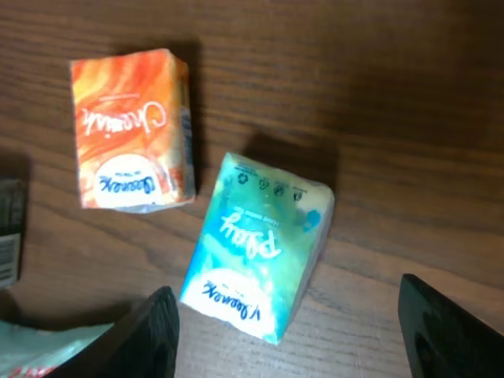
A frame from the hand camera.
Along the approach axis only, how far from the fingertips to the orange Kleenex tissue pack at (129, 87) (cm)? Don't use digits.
Nine centimetres.
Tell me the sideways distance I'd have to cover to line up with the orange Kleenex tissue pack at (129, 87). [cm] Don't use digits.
Left by seven centimetres.
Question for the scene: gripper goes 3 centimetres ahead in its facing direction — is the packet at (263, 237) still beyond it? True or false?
True.
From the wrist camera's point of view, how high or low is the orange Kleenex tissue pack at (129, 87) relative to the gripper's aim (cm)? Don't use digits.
Up by five centimetres.
